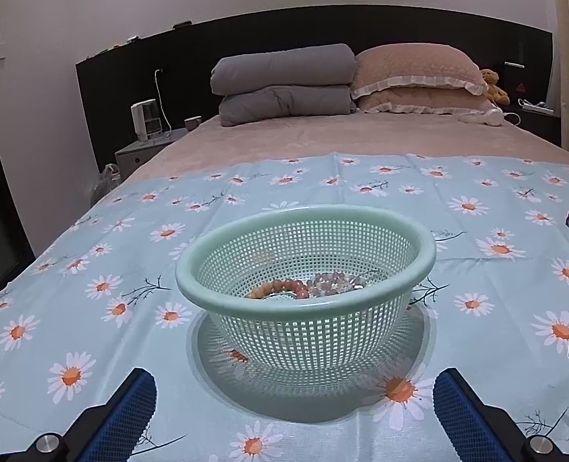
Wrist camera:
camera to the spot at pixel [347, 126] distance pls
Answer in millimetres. about 1159 millimetres
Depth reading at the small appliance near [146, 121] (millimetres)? about 1682 millimetres
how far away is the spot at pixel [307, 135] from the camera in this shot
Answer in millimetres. about 1047 millimetres
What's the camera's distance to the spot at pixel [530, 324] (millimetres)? about 258 millimetres
